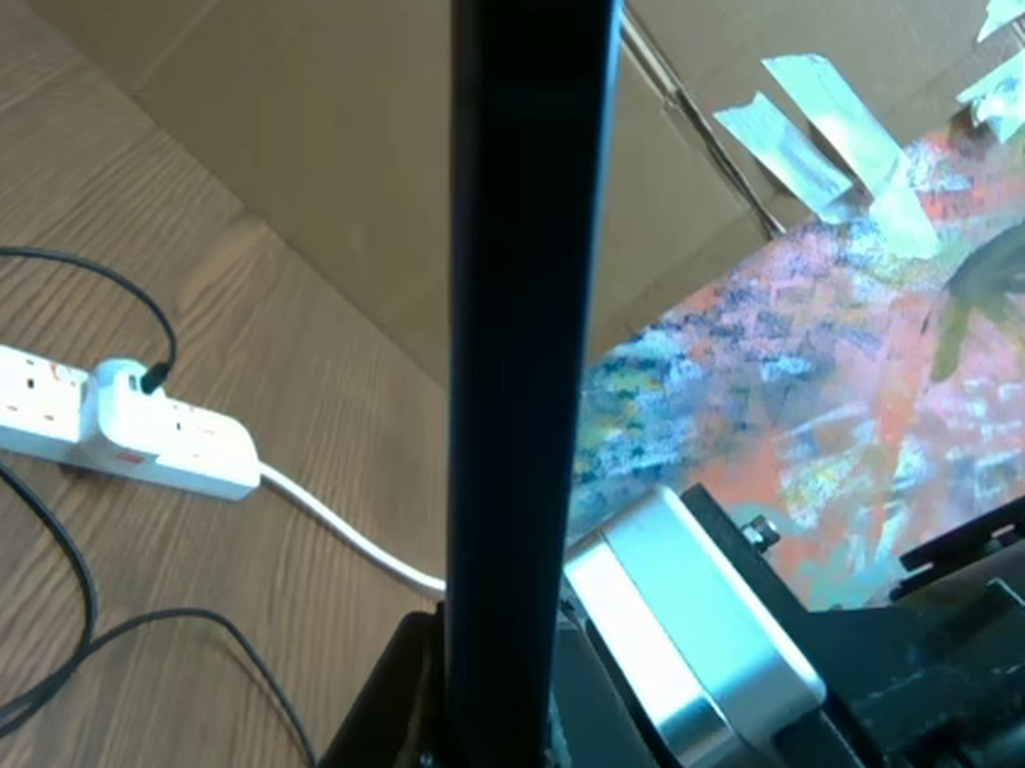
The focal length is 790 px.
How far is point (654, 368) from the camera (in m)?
1.064
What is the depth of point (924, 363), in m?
1.078
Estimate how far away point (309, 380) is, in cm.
79.6
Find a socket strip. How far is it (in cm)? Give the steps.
Location: (52, 411)
Edges: (105, 470), (129, 361)
Size in the image = sqrt((129 - 105)^2 + (470 - 361)^2) = 112 px
Physical size ≈ 7.1 cm
Distance = focal length * physical size / size in the image = 790 * 7.1 / 112 = 50.1 cm
